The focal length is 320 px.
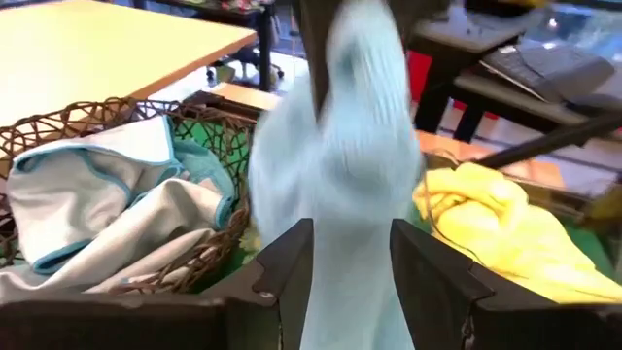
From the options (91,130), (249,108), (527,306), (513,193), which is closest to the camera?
(527,306)

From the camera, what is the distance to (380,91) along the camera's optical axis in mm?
114

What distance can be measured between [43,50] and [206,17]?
1.094m

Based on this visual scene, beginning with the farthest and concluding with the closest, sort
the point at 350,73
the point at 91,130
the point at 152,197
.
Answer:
the point at 91,130 > the point at 152,197 > the point at 350,73

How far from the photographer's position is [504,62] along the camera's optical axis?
73.0cm

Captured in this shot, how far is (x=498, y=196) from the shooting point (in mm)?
330

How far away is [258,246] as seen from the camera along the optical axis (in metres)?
0.281

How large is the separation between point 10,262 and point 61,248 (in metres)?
0.082

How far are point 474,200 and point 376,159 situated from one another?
0.855 feet

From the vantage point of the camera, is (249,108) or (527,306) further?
(249,108)

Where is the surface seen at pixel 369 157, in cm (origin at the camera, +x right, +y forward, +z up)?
(2.0, 11.4, 0.8)

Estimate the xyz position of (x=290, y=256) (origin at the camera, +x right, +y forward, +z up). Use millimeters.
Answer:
(-6, 76, -19)

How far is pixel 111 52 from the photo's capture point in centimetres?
78.3

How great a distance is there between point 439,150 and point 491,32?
0.450 meters

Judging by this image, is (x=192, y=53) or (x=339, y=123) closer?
(x=339, y=123)

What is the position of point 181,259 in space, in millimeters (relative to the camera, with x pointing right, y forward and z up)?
(-120, 284, -73)

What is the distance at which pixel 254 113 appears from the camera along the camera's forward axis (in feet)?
2.043

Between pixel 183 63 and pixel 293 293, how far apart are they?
0.827 metres

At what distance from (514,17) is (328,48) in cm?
11.6

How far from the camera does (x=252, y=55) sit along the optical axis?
2.216 metres

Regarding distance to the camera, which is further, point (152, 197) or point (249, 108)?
point (249, 108)

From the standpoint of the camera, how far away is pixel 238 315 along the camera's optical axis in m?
0.039

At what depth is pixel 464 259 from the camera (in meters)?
0.075
